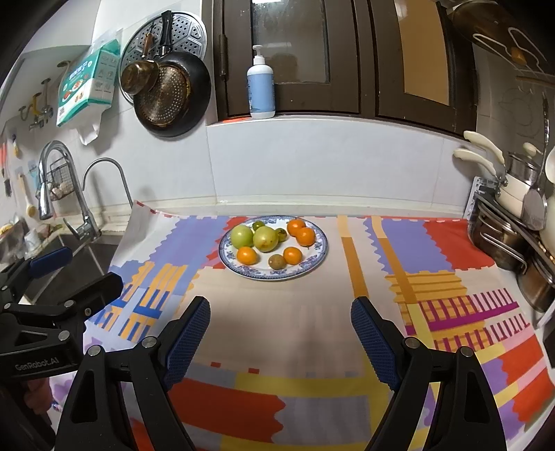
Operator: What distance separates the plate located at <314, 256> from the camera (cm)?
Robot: 38.9 centimetres
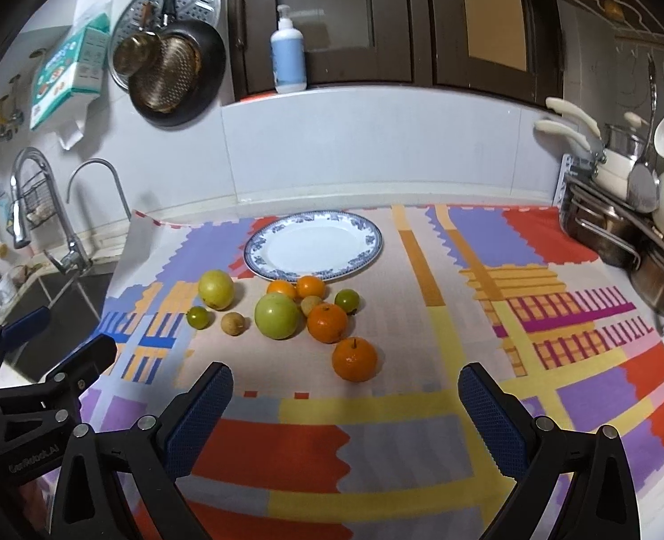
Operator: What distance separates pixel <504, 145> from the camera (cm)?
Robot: 43.8 centimetres
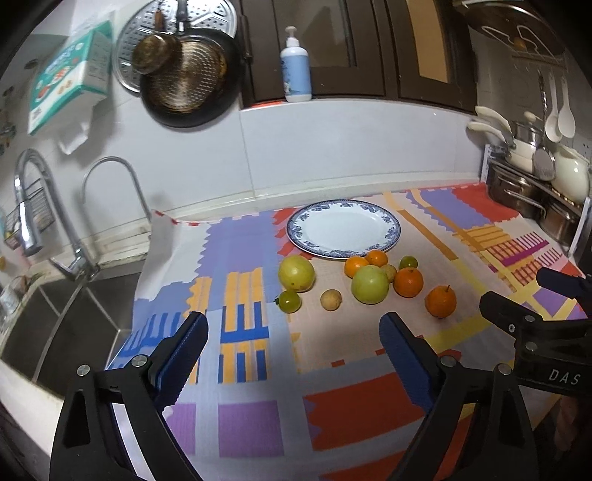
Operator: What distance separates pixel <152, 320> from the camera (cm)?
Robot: 28.7 centimetres
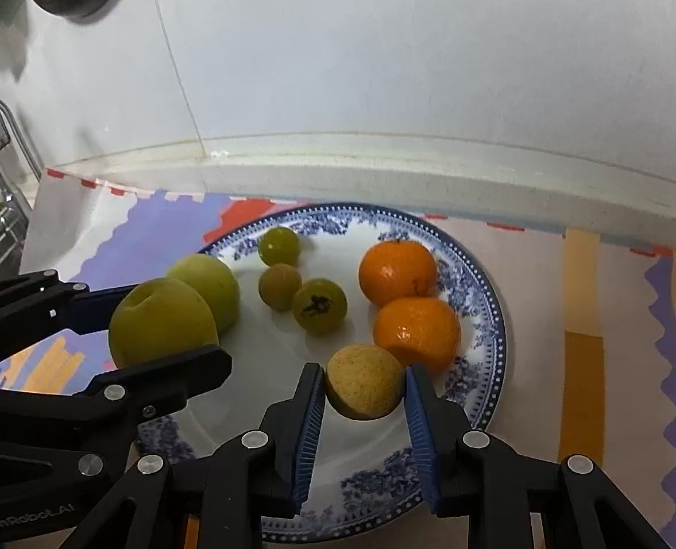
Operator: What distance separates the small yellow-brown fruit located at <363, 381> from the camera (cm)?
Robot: 10.9 centimetres
